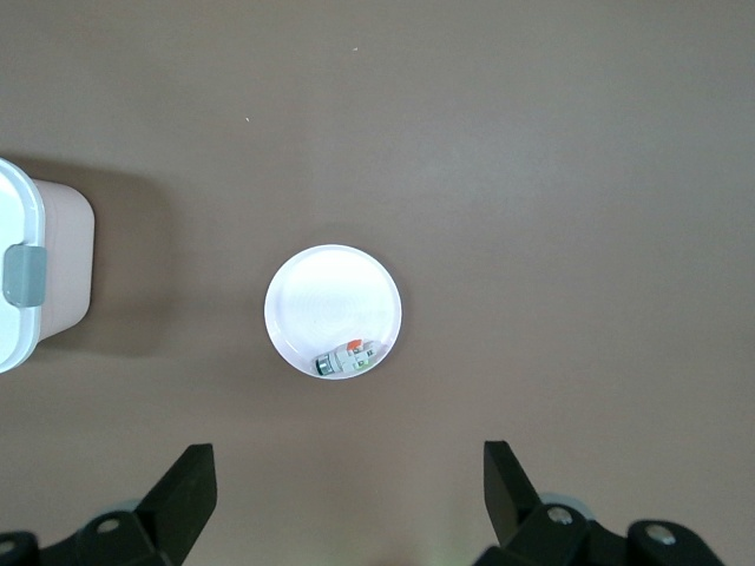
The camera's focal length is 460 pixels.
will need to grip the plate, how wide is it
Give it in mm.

184

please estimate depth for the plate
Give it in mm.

623

